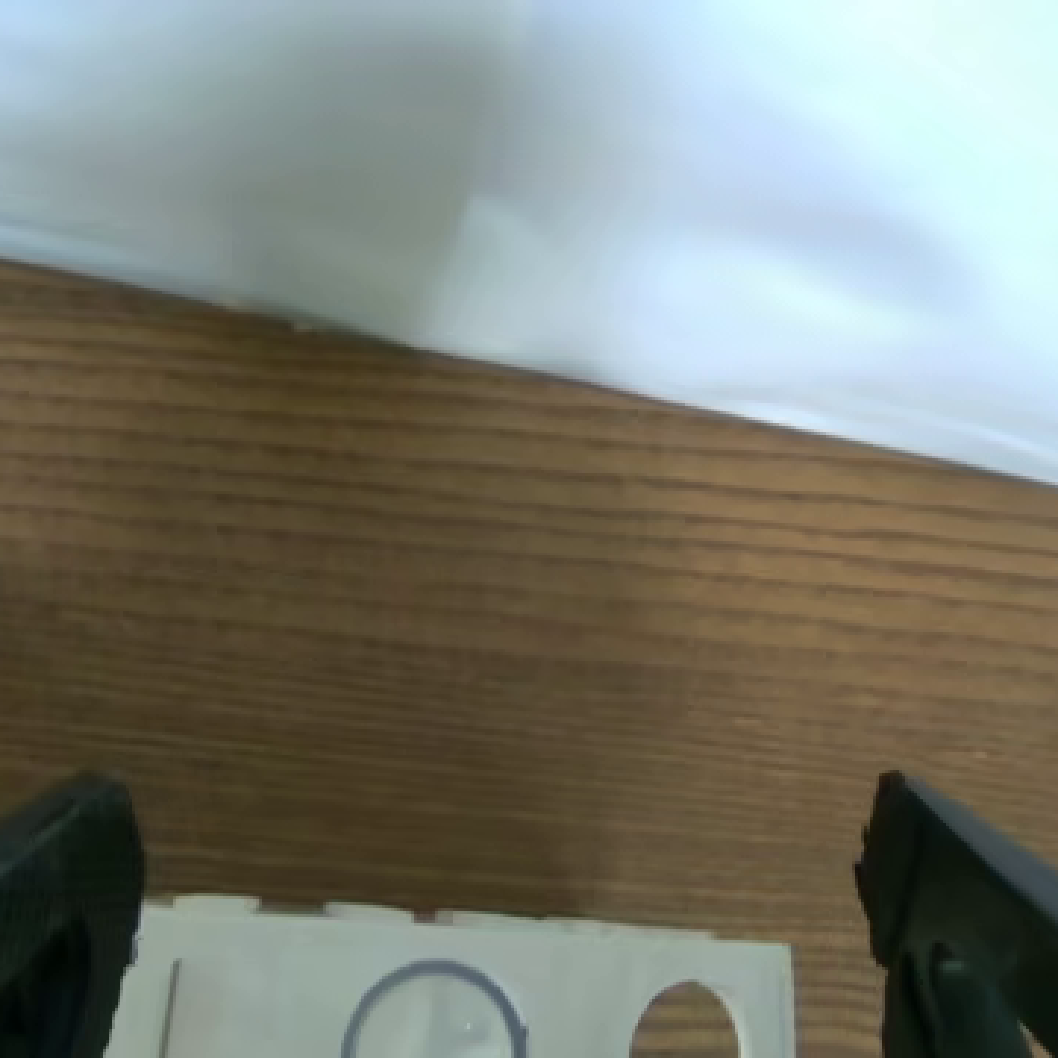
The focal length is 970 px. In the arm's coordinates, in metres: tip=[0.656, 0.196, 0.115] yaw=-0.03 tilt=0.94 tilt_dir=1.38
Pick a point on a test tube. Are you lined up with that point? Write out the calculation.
Test tube: at (433, 1015)
Where the gripper would land if lowered straight down: (380, 906)
Gap right in the picture ~ -0.001 m
Gap up in the picture ~ -0.018 m
Picture right, in the arm's axes = (cos(yaw), sin(yaw)) = (cos(-0.03), sin(-0.03)) = (1.000, -0.030)
Picture up, in the arm's axes = (-sin(yaw), cos(yaw)) = (0.030, 1.000)
Move = gap right * picture right + gap up * picture up = -0.001 * (1.000, -0.030) + (-0.018) * (0.030, 1.000) = (-0.002, -0.018) m
New position = tip + move = (0.656, 0.196) + (-0.002, -0.018) = (0.654, 0.178) m
Length of the move = sqrt((-0.002)**2 + (-0.018)**2) = 0.018 m
Lined up (within 0.02 m)? 0.018 < 0.02, so yes
